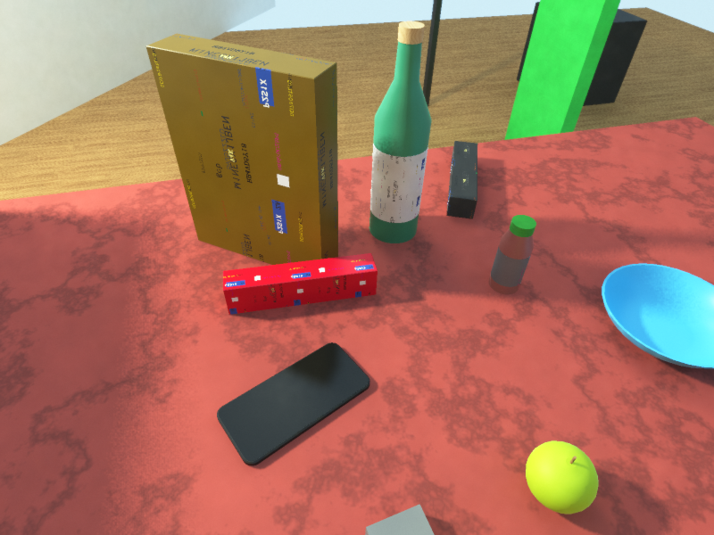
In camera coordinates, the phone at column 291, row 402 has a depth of 20 inches.
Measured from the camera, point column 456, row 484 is 18 inches away.
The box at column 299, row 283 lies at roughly 23 inches from the camera.
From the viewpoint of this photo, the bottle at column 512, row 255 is 24 inches away.
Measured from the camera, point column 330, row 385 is 21 inches away.
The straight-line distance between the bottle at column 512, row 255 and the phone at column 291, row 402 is 13 inches.
